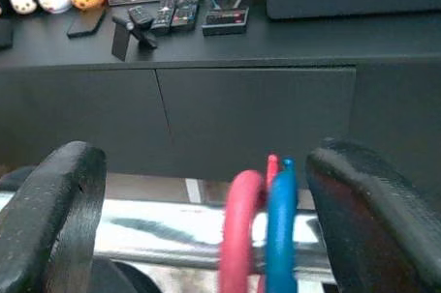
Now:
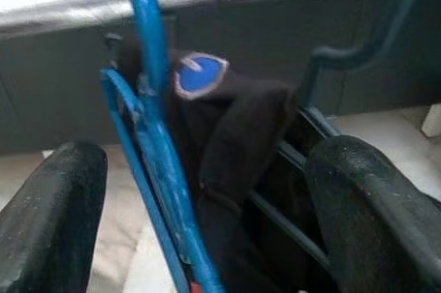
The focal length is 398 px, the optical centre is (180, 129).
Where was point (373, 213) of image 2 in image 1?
on the gripper
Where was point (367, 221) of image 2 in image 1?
on the gripper
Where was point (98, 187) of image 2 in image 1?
on the gripper
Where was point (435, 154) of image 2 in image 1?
out of view
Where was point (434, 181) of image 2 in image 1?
out of view
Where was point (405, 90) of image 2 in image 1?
out of view
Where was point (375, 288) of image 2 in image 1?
on the gripper
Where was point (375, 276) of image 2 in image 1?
on the gripper
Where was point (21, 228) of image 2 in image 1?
on the gripper
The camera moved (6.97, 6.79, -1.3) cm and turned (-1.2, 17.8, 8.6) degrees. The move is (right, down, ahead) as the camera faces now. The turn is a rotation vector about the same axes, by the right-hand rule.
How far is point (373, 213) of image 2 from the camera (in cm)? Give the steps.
Same point in image 1: it moves with the camera, so can't triangulate
Estimated depth ≈ 7.1 cm
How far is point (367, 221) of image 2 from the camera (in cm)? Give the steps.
Same point in image 1: it moves with the camera, so can't triangulate
Estimated depth ≈ 7.2 cm
